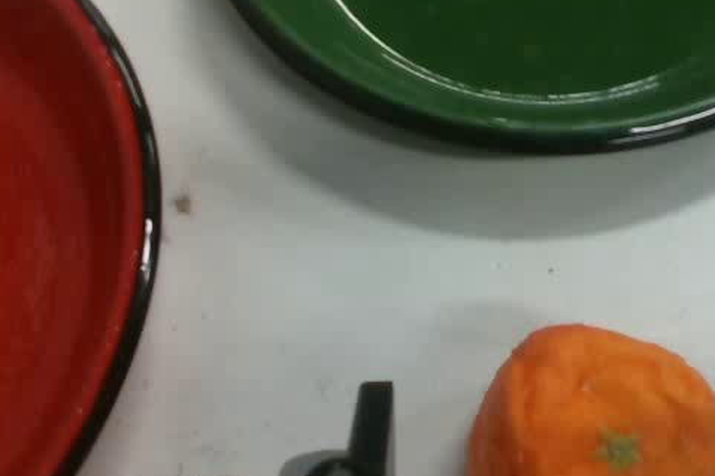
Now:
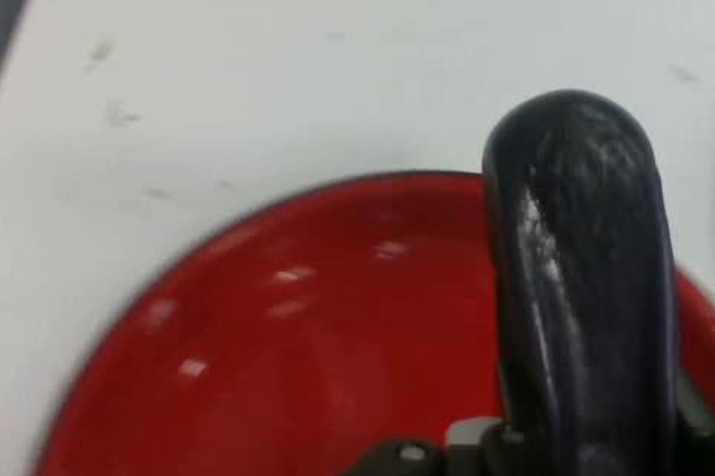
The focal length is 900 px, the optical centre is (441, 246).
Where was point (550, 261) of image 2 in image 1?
out of view
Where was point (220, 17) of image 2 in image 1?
out of view
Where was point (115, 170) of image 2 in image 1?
out of view
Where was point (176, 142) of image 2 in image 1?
out of view
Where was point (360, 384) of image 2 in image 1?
out of view
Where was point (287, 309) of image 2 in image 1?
out of view
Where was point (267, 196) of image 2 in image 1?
out of view
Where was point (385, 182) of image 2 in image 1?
out of view
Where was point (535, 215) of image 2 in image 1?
out of view
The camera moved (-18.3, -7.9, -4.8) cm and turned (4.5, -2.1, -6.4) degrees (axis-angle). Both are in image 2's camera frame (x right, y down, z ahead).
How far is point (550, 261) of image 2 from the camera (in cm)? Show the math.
Match in image 1: out of view, so can't triangulate
Estimated depth ≈ 15.9 cm
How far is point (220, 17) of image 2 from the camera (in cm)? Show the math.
Match in image 1: out of view, so can't triangulate
Estimated depth ≈ 40.8 cm
